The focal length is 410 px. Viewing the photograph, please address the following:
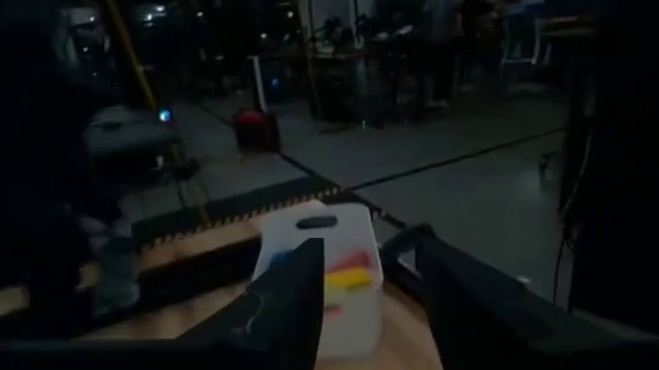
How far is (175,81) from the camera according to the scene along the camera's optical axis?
195.89 inches

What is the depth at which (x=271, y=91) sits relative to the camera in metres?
5.222

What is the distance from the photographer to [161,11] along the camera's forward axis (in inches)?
186.29

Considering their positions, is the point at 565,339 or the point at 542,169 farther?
the point at 542,169

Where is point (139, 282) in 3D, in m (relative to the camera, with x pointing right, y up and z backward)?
(-0.245, -0.126, -0.529)

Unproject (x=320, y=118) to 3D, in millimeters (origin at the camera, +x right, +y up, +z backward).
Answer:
(-104, 807, -5019)

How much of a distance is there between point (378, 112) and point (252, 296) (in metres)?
4.773

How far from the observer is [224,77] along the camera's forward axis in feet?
16.806

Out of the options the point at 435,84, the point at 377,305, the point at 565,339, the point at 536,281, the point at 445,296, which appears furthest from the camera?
the point at 435,84

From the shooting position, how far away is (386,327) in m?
0.433

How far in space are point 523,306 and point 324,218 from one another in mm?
486

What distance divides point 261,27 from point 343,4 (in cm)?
105.4

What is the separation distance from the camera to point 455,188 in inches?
116.50

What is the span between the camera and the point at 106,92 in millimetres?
302

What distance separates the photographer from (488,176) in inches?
122.00

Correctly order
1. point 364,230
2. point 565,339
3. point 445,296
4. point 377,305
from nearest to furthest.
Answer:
1. point 565,339
2. point 445,296
3. point 377,305
4. point 364,230

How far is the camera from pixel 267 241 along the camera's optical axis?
0.523m

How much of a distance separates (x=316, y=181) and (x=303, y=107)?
96.66 inches

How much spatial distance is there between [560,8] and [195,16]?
3896mm

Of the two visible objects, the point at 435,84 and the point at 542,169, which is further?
the point at 435,84

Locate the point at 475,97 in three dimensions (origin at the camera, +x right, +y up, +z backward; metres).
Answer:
(1.963, 1.174, -5.451)

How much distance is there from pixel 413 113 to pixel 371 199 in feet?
7.273

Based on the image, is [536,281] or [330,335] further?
[536,281]
